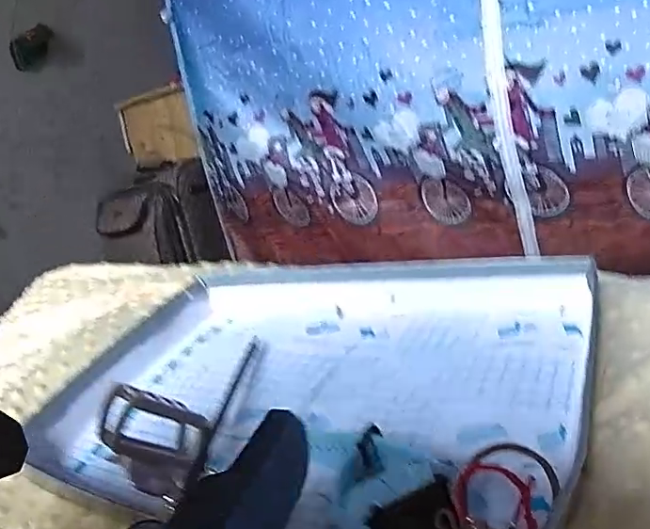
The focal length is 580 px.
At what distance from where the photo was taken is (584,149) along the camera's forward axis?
812 millimetres

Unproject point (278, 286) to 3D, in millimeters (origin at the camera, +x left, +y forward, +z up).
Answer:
(39, 491, -18)

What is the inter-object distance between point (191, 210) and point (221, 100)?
33.0cm

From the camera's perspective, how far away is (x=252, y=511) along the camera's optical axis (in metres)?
0.090

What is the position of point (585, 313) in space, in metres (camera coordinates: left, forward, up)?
(-0.169, 0.350, -0.033)

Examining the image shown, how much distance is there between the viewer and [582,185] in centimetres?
84.7

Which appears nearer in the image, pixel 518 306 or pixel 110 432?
pixel 110 432

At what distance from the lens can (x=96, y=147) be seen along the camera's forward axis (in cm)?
241.0

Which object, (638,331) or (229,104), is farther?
(229,104)

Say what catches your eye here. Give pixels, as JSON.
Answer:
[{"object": "tray", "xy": [581, 384]}]

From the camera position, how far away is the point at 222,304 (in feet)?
1.710

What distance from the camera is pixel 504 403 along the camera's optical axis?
29.6 cm

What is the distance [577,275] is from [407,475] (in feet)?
0.705

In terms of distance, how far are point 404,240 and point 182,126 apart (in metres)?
0.836

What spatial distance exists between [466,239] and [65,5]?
2.176 metres

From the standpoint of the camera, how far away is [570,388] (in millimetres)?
291

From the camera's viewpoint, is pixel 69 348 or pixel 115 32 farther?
pixel 115 32

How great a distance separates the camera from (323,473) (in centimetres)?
29.0
